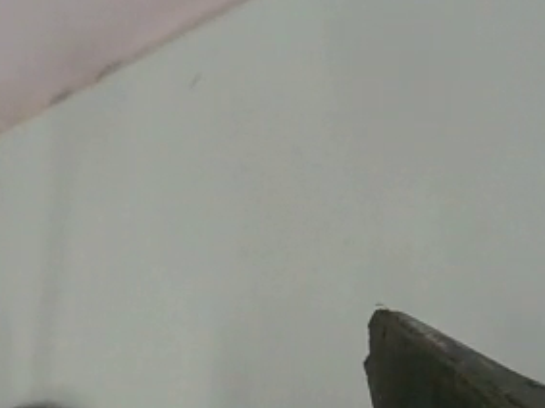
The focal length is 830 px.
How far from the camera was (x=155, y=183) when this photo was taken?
1.762 feet

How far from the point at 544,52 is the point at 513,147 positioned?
60mm

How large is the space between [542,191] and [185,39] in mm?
302

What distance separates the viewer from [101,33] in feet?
2.129

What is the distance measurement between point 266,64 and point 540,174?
0.206m

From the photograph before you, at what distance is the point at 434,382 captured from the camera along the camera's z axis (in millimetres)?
123

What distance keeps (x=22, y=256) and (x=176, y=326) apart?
0.159 metres

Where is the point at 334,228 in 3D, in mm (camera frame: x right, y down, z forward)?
(30, 13, 450)

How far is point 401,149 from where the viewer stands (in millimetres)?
461

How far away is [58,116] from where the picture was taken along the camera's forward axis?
0.638 m

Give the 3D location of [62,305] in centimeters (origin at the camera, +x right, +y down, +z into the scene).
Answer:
(-13.4, 6.4, 51.2)

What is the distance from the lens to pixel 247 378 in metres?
0.418

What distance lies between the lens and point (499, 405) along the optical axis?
0.105 meters

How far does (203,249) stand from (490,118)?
169mm

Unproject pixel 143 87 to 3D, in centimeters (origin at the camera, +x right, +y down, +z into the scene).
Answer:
(-9.6, -8.5, 60.4)

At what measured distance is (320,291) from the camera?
1.414 ft

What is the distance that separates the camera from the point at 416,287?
40.7 cm

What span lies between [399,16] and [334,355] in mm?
225
